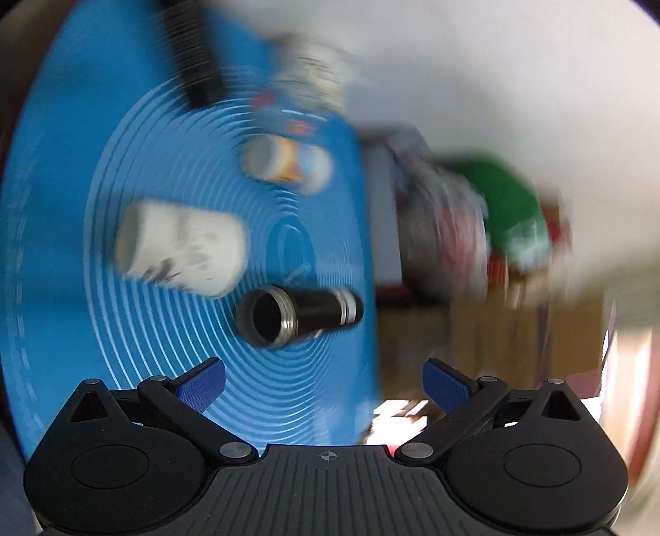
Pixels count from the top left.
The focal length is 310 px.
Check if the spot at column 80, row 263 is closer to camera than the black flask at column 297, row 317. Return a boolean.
true
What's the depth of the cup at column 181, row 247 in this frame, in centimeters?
18.2
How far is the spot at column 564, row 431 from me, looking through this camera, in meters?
0.053
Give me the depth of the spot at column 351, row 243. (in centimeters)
63.1
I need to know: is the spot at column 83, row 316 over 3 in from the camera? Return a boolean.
true
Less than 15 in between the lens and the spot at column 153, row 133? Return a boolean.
true
